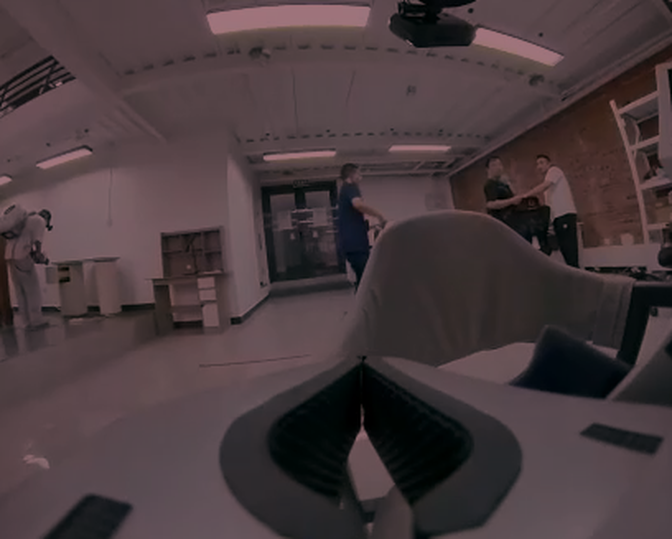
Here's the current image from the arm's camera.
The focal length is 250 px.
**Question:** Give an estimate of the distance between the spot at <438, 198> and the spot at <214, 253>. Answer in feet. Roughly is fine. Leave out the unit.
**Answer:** 14

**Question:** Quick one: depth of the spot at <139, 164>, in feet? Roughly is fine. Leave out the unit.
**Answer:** 10

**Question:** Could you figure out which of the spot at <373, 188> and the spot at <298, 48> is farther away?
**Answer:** spot at <373, 188>

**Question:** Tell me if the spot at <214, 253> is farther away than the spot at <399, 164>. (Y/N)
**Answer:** N

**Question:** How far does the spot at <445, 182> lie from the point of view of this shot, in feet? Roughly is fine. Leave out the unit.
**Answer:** 15

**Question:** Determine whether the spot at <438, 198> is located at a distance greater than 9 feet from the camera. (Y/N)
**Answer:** Y

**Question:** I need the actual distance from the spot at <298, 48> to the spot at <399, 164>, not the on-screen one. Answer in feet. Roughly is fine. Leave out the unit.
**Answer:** 10

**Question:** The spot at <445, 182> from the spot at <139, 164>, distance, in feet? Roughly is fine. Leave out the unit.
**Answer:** 18

